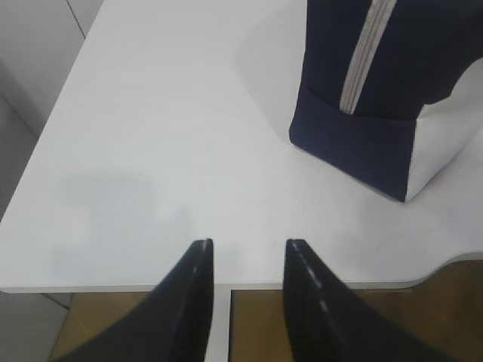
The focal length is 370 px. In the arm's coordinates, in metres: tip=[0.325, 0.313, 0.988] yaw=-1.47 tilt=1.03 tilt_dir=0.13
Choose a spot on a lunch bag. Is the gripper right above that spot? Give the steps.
Lunch bag: at (377, 90)
Going straight down, the gripper lands: below the image
Error right in the image ≈ 0.086 m
Error up in the image ≈ 0.150 m
Image right, in the arm's axes = (cos(yaw), sin(yaw)) = (cos(-1.47), sin(-1.47)) = (0.101, -0.995)
Image up, in the arm's axes = (-sin(yaw), cos(yaw)) = (0.995, 0.101)
Move = error right × image right + error up × image up = 0.086 × (0.101, -0.995) + 0.150 × (0.995, 0.101) = (0.158, -0.070) m
Goal = tip + move = (0.325, 0.313) + (0.158, -0.070) = (0.483, 0.243) m
Length of the move = √(0.158² + (-0.070)²) = 0.173 m
Lined up (within 0.02 m)? 0.173 ≥ 0.02, so no
